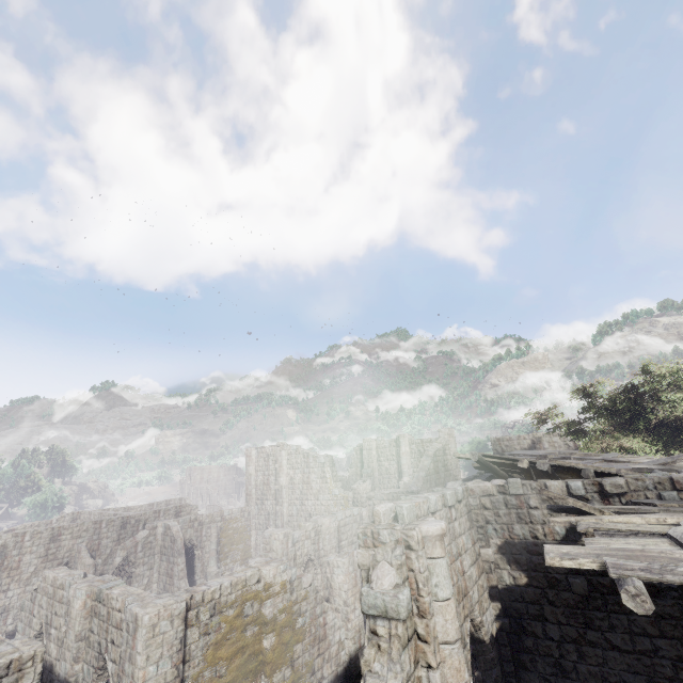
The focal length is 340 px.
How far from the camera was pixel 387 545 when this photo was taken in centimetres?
670

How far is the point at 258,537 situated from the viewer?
35.4 metres

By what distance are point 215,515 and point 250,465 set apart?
20.1 ft

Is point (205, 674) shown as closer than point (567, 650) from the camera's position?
No

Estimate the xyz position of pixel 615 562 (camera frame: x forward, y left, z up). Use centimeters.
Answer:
(532, -426, -345)

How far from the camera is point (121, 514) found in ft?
105

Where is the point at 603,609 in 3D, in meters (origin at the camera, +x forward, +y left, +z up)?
(9.15, -7.02, -7.19)

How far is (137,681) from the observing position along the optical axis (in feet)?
32.4

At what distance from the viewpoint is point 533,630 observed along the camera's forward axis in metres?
9.84

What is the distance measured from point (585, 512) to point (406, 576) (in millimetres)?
5295

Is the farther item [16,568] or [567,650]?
[16,568]

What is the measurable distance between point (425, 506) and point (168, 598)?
9.74 metres

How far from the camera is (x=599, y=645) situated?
29.6ft

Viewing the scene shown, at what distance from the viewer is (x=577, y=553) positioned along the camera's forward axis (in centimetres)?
583

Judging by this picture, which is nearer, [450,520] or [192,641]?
[450,520]

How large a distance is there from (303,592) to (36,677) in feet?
32.0

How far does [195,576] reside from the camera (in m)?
30.3

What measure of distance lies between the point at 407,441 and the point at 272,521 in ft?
53.3

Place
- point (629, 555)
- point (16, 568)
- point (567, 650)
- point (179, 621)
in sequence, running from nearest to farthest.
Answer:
1. point (629, 555)
2. point (567, 650)
3. point (179, 621)
4. point (16, 568)

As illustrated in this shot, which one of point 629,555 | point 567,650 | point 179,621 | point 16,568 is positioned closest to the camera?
point 629,555

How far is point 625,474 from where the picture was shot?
996 centimetres

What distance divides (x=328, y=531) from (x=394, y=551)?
20248mm

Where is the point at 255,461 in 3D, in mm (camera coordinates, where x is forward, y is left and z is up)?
(38000, 9559, -13359)
